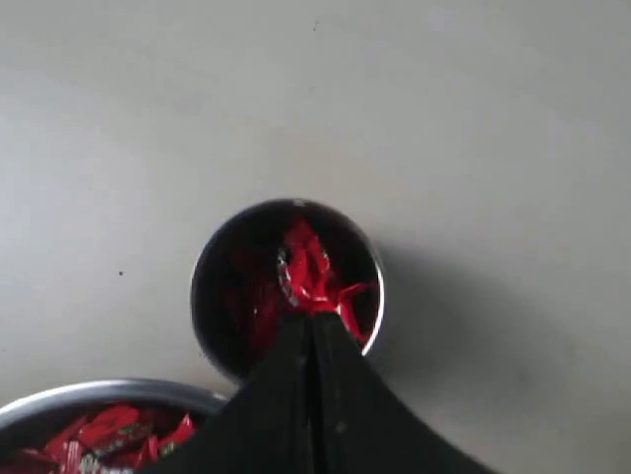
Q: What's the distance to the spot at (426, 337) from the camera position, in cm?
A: about 23.2 cm
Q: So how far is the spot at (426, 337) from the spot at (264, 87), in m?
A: about 0.150 m
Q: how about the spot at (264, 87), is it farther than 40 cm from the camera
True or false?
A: false
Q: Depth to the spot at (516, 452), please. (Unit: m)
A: about 0.222 m
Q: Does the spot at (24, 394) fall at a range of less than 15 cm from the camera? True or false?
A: false
